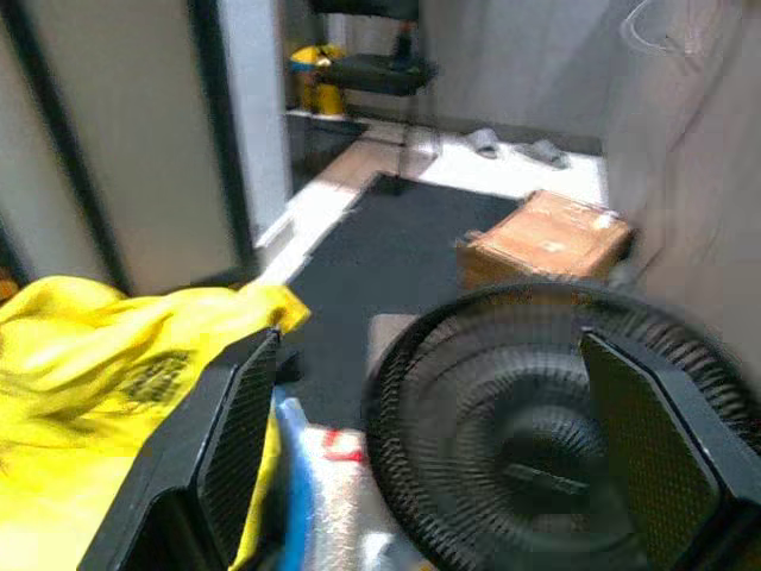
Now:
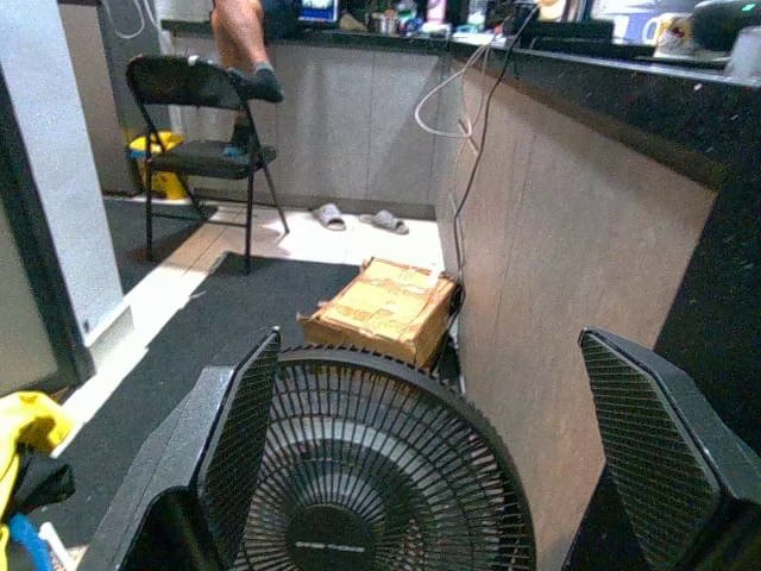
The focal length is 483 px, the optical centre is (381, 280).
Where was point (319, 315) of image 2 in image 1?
[475, 245]
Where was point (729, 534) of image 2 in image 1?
on the gripper
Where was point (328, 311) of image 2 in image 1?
[486, 241]
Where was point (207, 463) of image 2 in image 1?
on the gripper
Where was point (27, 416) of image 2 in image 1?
[272, 306]
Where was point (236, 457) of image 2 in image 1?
on the gripper
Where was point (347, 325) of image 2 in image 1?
[508, 257]
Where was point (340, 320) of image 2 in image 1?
[501, 251]
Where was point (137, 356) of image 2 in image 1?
[298, 262]
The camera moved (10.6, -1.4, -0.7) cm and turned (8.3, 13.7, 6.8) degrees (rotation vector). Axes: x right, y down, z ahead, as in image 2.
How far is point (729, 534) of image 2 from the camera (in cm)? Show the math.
Same point in image 1: it moves with the camera, so can't triangulate
Estimated depth ~ 6.8 cm
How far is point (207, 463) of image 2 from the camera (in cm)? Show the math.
Same point in image 1: it moves with the camera, so can't triangulate
Estimated depth ~ 7.0 cm
